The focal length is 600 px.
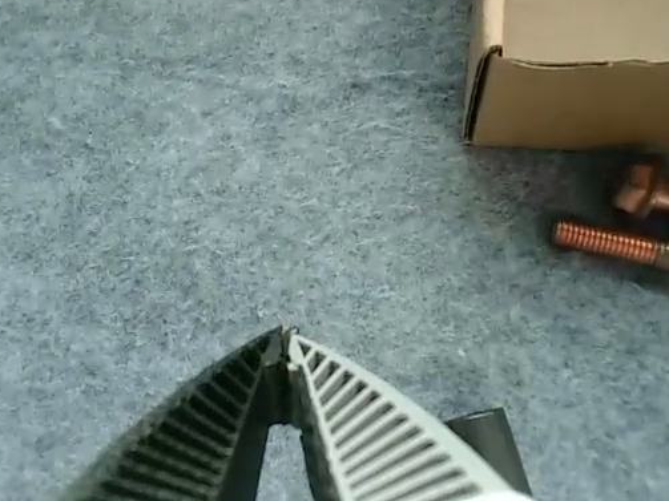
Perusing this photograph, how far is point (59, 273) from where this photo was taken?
20.2cm

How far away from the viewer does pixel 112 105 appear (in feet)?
0.714

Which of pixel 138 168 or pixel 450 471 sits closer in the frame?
pixel 450 471

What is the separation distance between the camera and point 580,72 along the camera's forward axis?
14.6 cm

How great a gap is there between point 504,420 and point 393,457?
76mm

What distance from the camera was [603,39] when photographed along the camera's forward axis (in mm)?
196

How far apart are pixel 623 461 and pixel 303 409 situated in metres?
0.101

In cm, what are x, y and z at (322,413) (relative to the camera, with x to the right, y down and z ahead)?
(-0.2, 2.9, 10.4)

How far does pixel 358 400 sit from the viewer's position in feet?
0.351

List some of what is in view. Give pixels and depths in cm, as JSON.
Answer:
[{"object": "box", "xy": [613, 97], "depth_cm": 15.5}, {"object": "black sleeve", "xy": [488, 435], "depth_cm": 15.5}]

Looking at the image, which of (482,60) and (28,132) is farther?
(28,132)

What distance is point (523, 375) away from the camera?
0.173m

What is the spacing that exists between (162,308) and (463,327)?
9.5cm

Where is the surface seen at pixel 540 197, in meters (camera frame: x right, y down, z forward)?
(0.063, -0.016, 0.186)

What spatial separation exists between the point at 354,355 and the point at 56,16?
0.576 ft

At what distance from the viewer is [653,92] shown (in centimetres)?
15.2

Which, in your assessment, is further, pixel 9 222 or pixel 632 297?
pixel 9 222

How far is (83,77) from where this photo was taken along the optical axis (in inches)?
8.78
